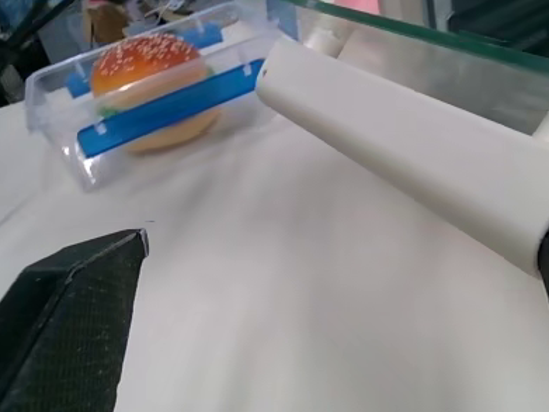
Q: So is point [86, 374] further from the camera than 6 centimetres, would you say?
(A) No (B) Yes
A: B
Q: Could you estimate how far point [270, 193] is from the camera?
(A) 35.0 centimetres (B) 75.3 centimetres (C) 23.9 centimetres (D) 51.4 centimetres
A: A
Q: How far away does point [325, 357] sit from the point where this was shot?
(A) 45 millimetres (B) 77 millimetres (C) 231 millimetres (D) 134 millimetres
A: C
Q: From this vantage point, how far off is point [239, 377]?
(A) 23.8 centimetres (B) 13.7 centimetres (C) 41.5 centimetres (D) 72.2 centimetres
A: A
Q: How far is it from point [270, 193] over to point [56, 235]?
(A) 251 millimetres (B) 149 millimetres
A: B
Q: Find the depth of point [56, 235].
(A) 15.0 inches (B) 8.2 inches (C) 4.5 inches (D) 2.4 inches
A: A
